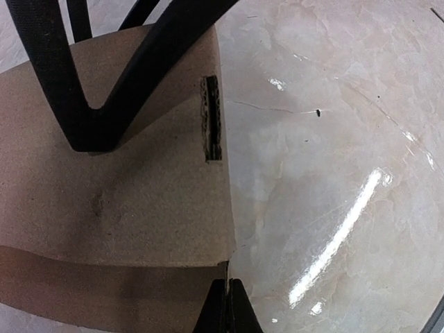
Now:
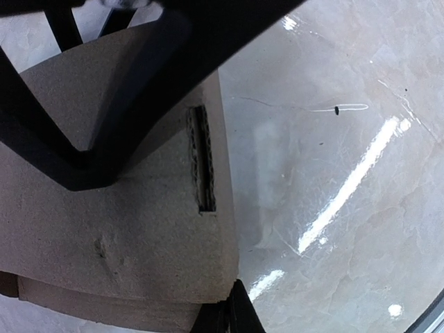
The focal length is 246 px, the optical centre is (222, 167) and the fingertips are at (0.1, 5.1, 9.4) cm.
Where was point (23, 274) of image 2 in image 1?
[3, 242]
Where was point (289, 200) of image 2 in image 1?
[280, 192]
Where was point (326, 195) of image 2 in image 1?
[315, 188]
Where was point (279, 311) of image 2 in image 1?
[277, 318]
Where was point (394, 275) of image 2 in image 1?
[394, 273]
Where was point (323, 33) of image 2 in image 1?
[303, 53]
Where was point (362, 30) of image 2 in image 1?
[336, 50]
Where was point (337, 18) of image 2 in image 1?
[314, 42]
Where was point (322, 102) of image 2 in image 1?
[305, 106]
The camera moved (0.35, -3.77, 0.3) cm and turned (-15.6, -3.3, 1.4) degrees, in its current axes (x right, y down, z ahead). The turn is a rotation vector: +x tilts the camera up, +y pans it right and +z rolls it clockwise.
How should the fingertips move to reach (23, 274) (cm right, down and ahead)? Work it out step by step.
In image 1: (3, 242)
Lens distortion: too large to triangulate
Depth by eye ≈ 7.8 cm
Right of the camera ≈ -9.1 cm
Down from the camera ≈ 4.9 cm
Offset = (right, down, depth) - fingertips = (-9.1, 4.9, 7.8) - (0.1, 5.1, 9.4) = (-9.2, -0.2, -1.6) cm
Between the fingers? no
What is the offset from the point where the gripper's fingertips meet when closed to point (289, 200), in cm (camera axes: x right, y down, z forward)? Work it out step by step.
In image 1: (280, 192)
Lens distortion: small
With the camera's turn undone = (280, 192) rotated by (15.6, 3.3, -1.4) degrees = (296, 123)
Parallax in y = 123 - 200 = -77 px
Pixels from centre = 123 - 167 = -44 px
Depth = (focal length · move down - pixels from centre · move ahead) / parallax = (246 · (-3.77) - (-44) · 0.3) / (-77) = (-927.42 - (-13.2)) / (-77) = -914.22 / (-77) = 11.9 cm
Right of the camera ≈ 3.4 cm
Down from the camera ≈ 1.7 cm
Offset = (right, down, depth) - fingertips = (3.4, 1.7, 11.9) - (0.1, 5.1, 9.4) = (3.3, -3.4, 2.5) cm
Between the fingers? no
